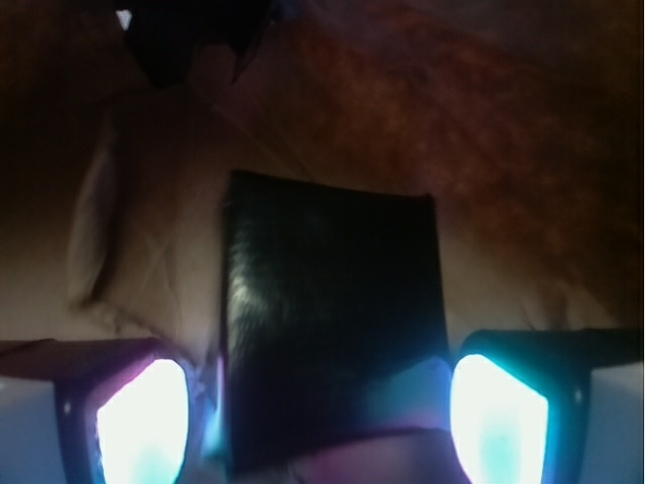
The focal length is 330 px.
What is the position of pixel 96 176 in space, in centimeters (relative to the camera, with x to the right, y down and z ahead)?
(-4.8, -1.6, 7.4)

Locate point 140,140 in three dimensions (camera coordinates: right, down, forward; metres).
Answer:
(-0.040, -0.025, 0.078)

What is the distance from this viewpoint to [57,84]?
73mm

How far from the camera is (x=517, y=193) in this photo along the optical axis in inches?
2.86

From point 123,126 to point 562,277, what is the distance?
0.361ft

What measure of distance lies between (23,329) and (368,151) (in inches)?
3.35

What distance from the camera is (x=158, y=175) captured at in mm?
77

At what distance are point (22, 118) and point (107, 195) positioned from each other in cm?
2.8

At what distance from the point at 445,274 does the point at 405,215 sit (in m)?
0.018

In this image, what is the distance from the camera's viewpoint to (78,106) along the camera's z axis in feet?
0.249

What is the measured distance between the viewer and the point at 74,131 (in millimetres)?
76

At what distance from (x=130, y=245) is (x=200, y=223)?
1.6cm

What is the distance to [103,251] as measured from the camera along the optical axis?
7.0 centimetres

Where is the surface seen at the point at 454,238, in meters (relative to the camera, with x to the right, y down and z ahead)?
(0.035, -0.002, 0.079)

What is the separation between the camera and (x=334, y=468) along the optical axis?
0.063 metres

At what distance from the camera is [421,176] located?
79 millimetres

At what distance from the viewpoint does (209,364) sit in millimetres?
67

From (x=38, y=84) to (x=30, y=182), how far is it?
0.90 inches
